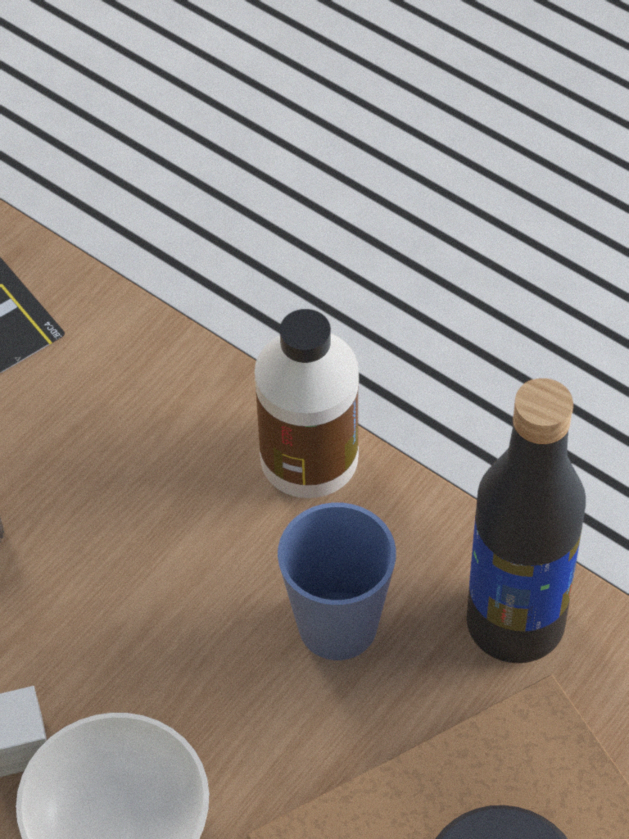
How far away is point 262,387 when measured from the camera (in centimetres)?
127.2

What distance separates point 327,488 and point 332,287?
1.04m

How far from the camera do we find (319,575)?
4.207ft

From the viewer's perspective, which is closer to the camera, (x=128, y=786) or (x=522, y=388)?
(x=522, y=388)

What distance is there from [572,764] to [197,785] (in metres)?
0.21

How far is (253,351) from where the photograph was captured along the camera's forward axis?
7.592ft

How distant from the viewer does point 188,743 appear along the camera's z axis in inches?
47.66

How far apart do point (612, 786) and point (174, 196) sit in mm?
1364

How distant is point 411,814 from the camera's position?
119.1 cm

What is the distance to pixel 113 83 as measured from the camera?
253.9 centimetres

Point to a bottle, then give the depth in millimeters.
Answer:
[307,407], 1263 millimeters

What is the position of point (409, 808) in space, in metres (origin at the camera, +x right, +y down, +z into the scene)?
(0.053, 0.217, 1.193)

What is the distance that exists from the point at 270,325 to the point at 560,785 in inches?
46.83

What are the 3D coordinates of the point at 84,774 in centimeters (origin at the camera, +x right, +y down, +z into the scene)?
(-13.2, 20.5, 123.0)

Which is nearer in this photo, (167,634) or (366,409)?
(167,634)

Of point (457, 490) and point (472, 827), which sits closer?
point (472, 827)

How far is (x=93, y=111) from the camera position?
8.248 feet

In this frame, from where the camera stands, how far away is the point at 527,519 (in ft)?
3.78
